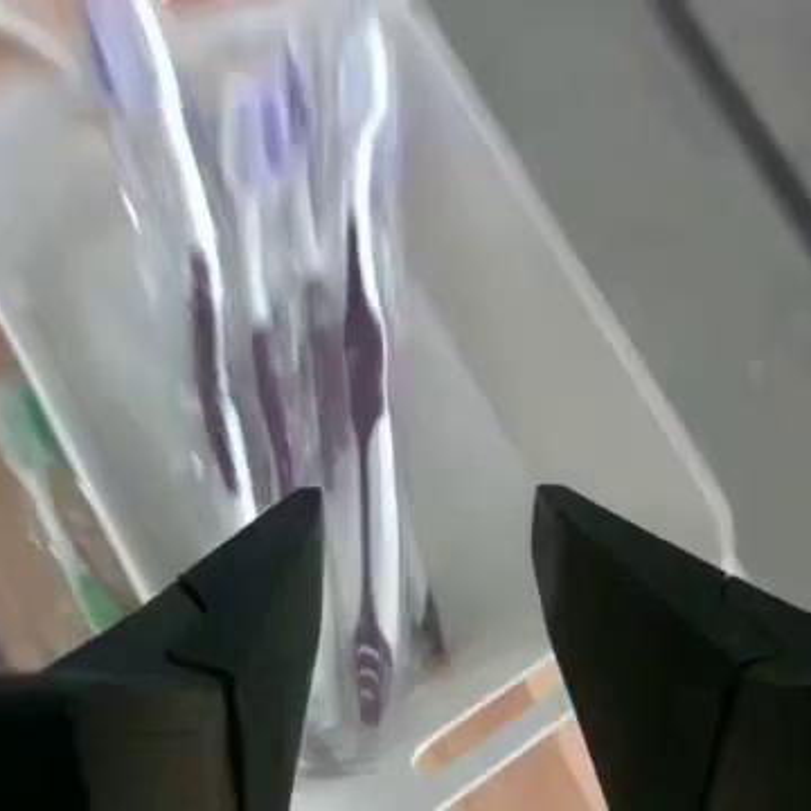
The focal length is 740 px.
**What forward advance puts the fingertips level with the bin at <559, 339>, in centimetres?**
10.4 cm

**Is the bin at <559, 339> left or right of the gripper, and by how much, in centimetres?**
4.1 cm to the right

